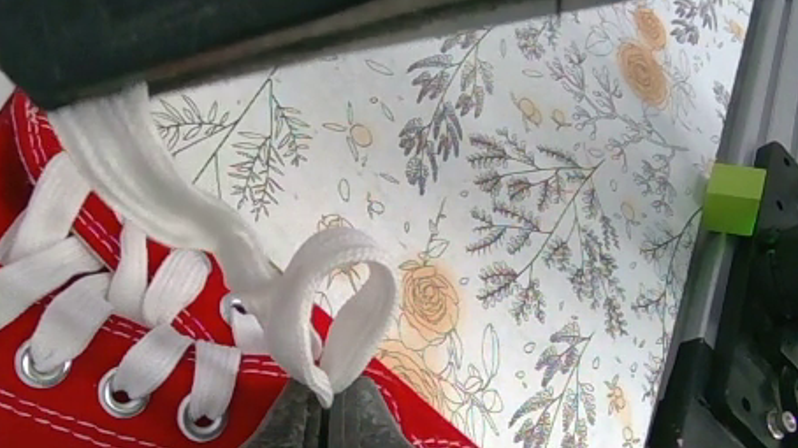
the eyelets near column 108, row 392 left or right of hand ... left
